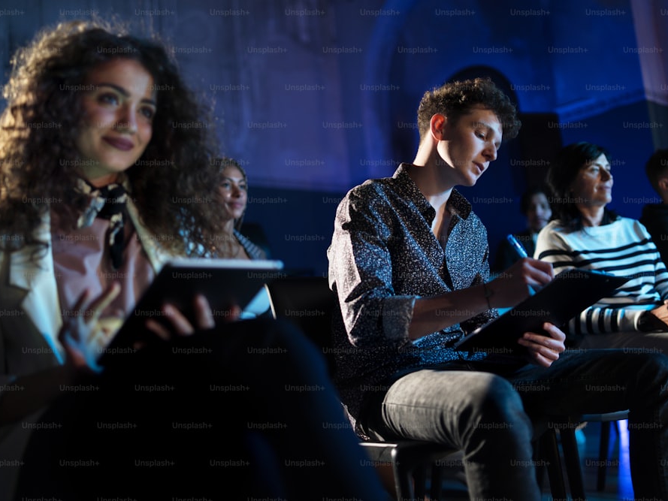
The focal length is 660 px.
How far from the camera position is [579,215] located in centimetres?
240

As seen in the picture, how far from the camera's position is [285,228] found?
5.68 meters

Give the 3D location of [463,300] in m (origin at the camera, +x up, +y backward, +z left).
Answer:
(-0.10, -1.37, -0.27)

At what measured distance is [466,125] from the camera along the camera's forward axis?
1.71 metres

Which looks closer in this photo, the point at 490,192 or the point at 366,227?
the point at 366,227

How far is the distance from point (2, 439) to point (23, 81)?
607mm

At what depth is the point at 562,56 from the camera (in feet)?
17.6

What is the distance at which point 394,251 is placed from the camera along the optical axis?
1.55 meters

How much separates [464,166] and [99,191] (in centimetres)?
90

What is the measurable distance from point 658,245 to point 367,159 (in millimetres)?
3781

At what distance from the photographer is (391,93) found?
20.8 ft

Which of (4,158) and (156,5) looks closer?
(4,158)

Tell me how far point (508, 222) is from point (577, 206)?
3498 millimetres

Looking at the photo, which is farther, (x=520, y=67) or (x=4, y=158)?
(x=520, y=67)

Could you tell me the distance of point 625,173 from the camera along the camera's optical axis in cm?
496

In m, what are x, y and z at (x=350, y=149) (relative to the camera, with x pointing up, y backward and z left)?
(0.97, -6.31, -0.16)

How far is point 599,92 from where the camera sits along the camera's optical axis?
202 inches

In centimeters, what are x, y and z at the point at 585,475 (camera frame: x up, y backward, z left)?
(-80, -234, -89)

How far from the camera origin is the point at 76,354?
0.97 meters

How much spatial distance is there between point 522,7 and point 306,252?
9.29 ft

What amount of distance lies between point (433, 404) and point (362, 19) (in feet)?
18.5

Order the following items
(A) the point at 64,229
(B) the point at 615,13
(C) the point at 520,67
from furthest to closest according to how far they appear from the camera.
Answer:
(C) the point at 520,67
(B) the point at 615,13
(A) the point at 64,229

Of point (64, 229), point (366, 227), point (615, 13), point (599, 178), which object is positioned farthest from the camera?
point (615, 13)
